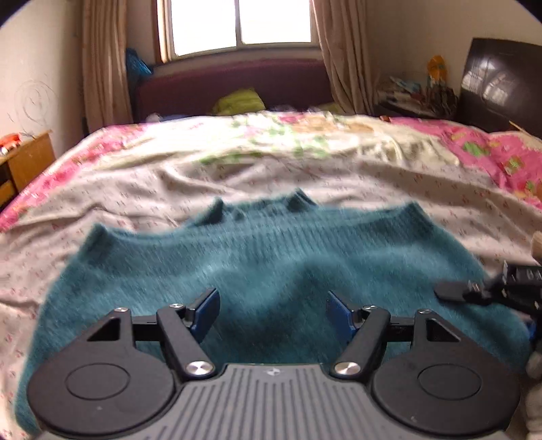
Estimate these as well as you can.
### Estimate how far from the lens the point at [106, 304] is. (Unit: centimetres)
Roughly 18.0 cm from the viewpoint.

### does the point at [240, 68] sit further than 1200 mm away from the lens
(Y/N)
Y

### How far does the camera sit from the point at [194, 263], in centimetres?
21.5 cm from the camera.

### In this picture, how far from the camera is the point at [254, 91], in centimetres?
167.7 cm from the camera.

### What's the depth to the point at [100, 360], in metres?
It's about 0.053 m away.

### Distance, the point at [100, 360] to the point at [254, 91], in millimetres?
Somewhere around 1970 mm.

